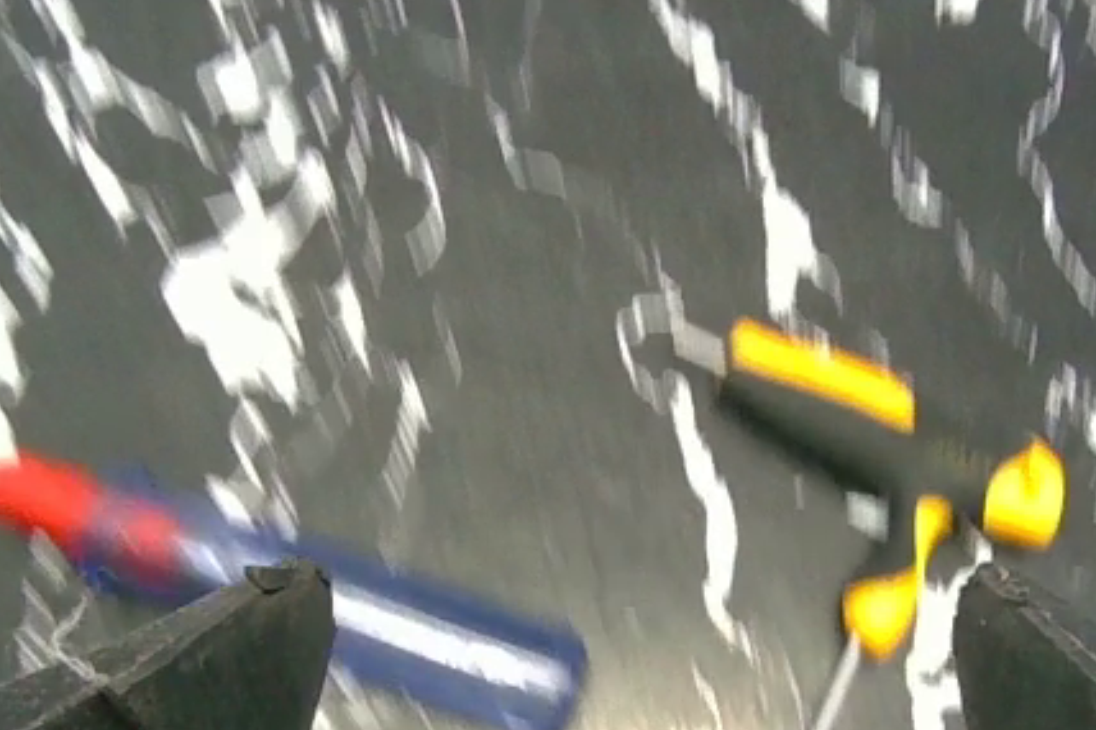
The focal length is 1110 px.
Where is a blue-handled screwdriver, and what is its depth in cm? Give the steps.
Location: (485, 662)
Edges: (103, 584), (139, 485)
Size in the image = sqrt((139 - 103)^2 + (584 - 485)^2) = 105 px
True size ≈ 2.0 cm
Distance from the camera = focal length * true size / size in the image = 1110 * 2.0 / 105 = 21.1 cm
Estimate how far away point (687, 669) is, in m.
0.224
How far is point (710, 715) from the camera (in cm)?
22.1
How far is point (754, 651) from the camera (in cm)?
22.7
